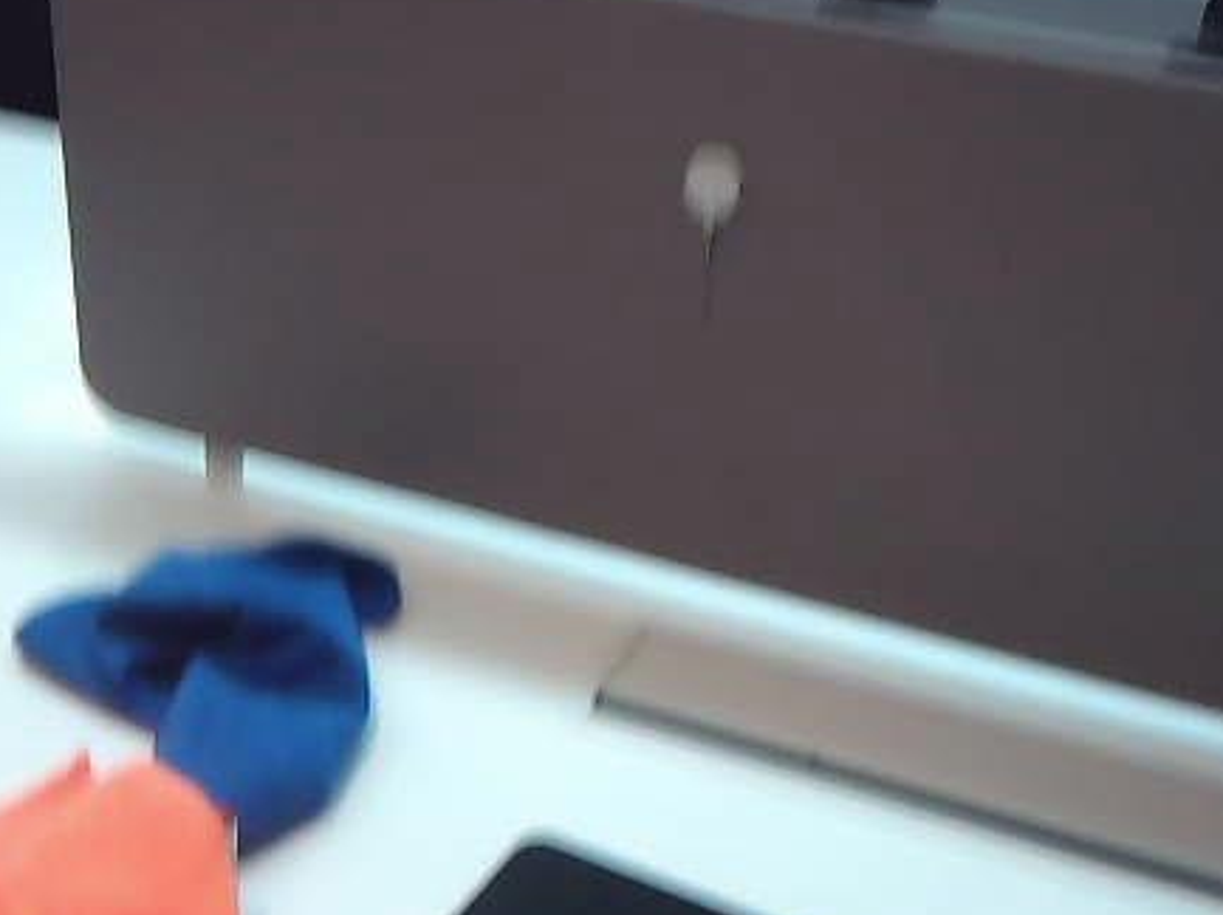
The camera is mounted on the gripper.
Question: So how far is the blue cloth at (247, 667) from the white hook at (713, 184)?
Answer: In the real scene, the blue cloth at (247, 667) and the white hook at (713, 184) are separated by 340 millimetres, point to point.

